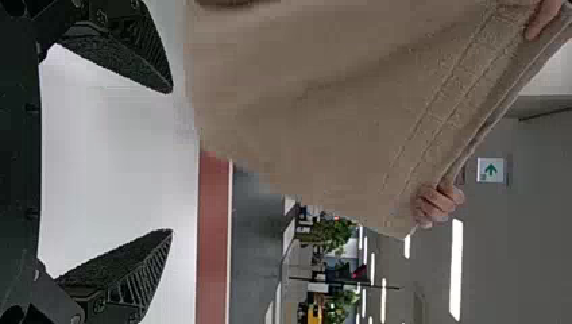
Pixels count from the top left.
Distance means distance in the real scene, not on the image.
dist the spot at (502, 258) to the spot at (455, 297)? 1.21 metres
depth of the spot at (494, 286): 2.93 metres
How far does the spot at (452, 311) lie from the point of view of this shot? 3.76 metres
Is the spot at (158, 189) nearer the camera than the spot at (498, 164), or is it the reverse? The spot at (158, 189)
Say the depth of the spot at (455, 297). 3.71 metres
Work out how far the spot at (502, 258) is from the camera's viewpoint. 2.81 metres
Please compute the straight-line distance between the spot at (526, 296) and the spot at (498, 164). 1.15 metres
